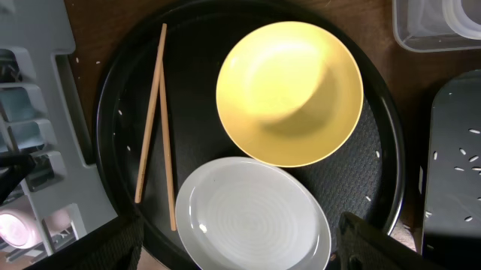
**Question:** How much distance separates the camera from the pale plate located at (x=252, y=225)?
**Answer:** It's about 29.4 cm away.

**Question:** How much distance separates the camera from the black tray located at (x=209, y=23)?
**Answer:** It's about 25.1 cm away.

**Question:** how much do i slide the jaws over and up or down so they're lined up on the black tray located at (x=209, y=23)
**Answer:** Translate 3.1 cm to the left and 7.1 cm up.

**Question:** Gripper-to-pale plate located at (x=252, y=225) alignment offset, please.
**Answer:** The move is 1.7 cm to the right and 15.1 cm down.

